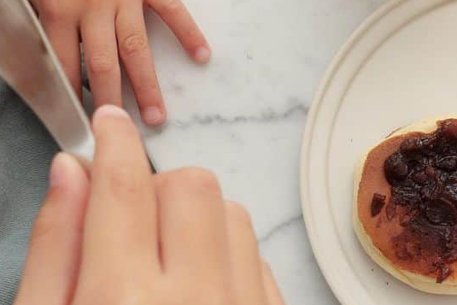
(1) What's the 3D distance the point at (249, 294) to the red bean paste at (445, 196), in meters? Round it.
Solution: About 0.11 m, straight-line.
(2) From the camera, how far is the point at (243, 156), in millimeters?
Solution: I'd estimate 506 mm.
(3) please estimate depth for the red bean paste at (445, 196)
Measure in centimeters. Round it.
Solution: Looks like 48 cm.
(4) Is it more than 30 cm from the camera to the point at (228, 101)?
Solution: Yes.
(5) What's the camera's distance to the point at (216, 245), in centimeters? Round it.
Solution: Its depth is about 40 cm.
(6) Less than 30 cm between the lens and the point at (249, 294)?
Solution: No.
